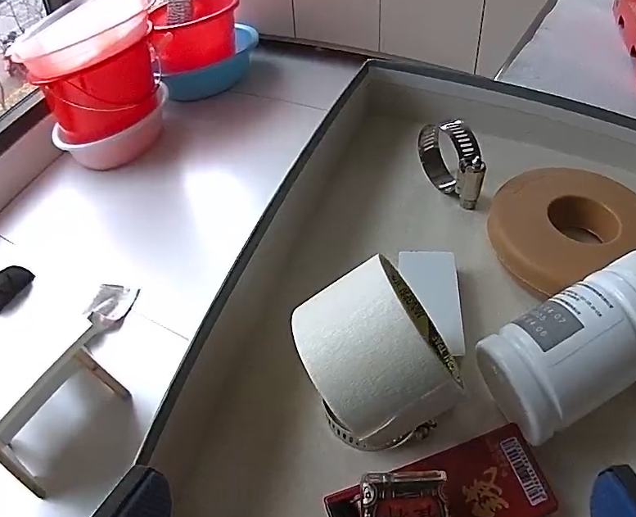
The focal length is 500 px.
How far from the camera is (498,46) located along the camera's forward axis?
3.867 ft

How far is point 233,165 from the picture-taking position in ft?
3.884

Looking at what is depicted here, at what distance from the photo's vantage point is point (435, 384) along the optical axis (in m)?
0.119

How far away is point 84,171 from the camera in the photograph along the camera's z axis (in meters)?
1.243

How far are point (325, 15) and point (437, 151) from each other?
52.55 inches

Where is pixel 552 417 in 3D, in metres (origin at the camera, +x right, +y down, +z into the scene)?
(0.068, 0.045, 0.129)

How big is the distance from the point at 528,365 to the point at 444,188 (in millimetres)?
123

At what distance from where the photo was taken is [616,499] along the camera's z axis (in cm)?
8.0

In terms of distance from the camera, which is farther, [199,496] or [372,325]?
[199,496]

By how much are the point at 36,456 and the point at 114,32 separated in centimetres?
87.8

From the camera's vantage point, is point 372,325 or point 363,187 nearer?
point 372,325

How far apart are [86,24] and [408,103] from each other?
0.968 metres

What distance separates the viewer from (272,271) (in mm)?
204

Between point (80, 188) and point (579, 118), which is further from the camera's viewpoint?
point (80, 188)

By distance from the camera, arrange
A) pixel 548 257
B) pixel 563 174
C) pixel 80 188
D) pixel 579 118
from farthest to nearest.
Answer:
pixel 80 188 > pixel 579 118 > pixel 563 174 > pixel 548 257

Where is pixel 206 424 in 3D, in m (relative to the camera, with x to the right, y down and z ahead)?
(-0.040, 0.056, 0.165)

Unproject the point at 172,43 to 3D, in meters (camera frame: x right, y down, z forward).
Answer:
(-0.411, -0.601, 1.267)

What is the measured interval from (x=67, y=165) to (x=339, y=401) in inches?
54.70

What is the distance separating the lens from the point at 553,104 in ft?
0.824

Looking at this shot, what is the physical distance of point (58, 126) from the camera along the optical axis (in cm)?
117.3

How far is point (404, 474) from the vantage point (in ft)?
0.412

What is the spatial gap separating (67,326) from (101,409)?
0.197 metres

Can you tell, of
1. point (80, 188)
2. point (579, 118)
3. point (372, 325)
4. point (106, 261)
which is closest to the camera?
point (372, 325)
